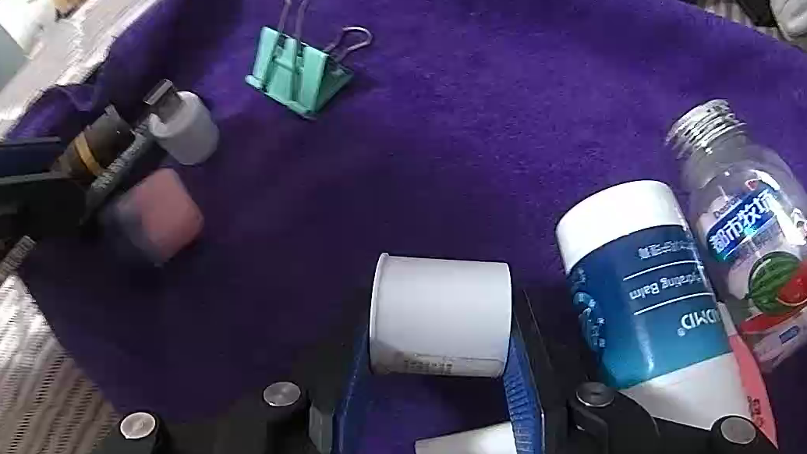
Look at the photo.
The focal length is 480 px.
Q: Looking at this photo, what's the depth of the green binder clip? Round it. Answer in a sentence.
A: The green binder clip sits about 7 in away.
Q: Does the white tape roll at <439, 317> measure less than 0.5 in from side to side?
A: no
